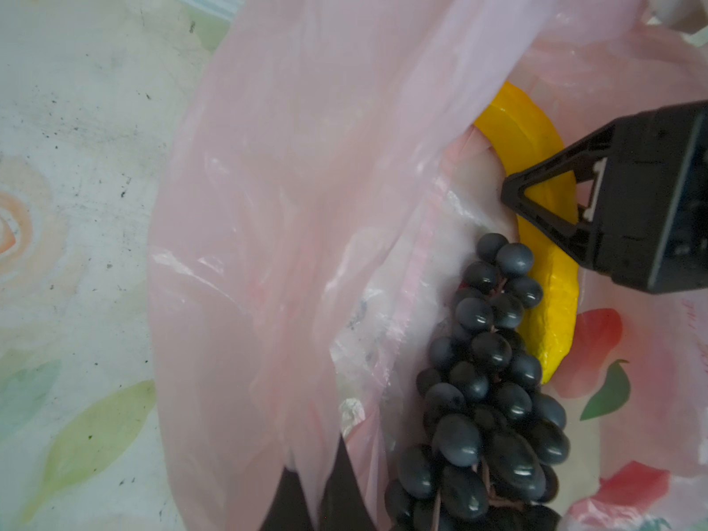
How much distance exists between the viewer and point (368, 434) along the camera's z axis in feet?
0.537

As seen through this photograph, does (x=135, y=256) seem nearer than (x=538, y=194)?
Yes

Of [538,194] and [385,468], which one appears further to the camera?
[538,194]

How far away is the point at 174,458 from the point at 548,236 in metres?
0.220

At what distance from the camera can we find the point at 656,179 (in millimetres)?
128

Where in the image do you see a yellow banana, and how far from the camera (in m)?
(548, 294), 0.188 m

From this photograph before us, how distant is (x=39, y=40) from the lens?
13.8 cm

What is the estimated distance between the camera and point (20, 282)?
12.0 cm

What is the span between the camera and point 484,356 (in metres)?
0.162

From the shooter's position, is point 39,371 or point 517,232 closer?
point 39,371

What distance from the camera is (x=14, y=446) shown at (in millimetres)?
112

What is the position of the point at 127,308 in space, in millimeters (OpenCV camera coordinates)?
(-111, 20, 134)

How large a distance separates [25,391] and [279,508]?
14.1 centimetres

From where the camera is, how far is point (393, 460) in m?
0.167

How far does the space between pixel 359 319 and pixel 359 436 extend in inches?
2.24

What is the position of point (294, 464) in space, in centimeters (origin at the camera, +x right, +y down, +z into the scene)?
(-1.4, 4.3, 6.9)

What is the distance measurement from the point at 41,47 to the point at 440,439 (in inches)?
10.85

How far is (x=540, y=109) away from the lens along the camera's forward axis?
203 mm
